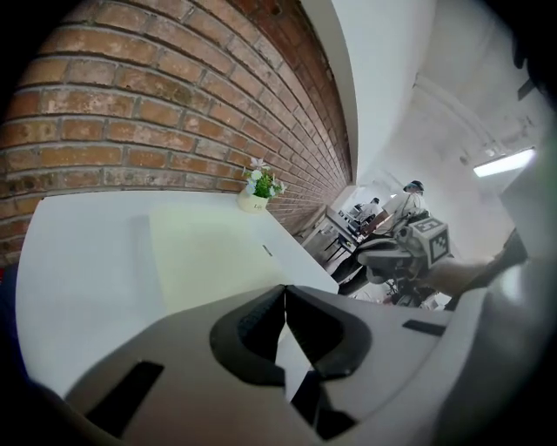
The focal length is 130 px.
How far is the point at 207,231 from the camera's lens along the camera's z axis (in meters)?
0.327

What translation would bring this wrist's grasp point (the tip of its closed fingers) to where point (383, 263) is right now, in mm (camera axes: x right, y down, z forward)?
(183, 23, 95)

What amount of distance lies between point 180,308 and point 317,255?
245.0 centimetres

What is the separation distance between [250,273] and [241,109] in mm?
483

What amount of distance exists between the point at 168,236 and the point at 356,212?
378.9 cm

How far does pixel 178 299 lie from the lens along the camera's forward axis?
0.175 meters

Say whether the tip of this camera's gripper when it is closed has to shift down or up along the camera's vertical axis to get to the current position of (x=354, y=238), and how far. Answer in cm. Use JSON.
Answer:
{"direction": "down", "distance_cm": 13.2}

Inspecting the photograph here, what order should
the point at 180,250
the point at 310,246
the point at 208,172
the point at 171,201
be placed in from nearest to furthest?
the point at 180,250
the point at 171,201
the point at 208,172
the point at 310,246

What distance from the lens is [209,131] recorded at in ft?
1.022

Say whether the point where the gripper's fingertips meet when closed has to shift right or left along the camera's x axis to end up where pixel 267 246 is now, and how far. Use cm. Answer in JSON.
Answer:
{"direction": "left", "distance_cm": 5.5}

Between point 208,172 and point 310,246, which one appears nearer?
point 208,172

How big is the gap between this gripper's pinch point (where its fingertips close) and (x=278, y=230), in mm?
453

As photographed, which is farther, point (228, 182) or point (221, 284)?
point (228, 182)

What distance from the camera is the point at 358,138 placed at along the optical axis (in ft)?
2.508

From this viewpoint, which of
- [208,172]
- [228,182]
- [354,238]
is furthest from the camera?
[354,238]

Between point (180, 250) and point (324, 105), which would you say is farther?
point (324, 105)

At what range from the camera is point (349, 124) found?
2.192ft

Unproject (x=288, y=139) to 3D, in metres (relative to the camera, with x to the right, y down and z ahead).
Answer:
(0.033, -0.399, 0.565)

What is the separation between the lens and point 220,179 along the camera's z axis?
47.1 centimetres

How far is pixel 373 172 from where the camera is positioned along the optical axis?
241.4 cm

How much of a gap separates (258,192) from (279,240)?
0.673 ft

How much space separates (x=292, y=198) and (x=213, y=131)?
0.842 m

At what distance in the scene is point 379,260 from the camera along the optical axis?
0.678ft

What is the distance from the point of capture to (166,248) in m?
0.223

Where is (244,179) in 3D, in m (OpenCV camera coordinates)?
(-0.170, -0.197, 0.567)

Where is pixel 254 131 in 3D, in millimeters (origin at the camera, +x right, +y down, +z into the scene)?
(-99, -336, 421)

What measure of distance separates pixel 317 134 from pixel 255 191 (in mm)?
545
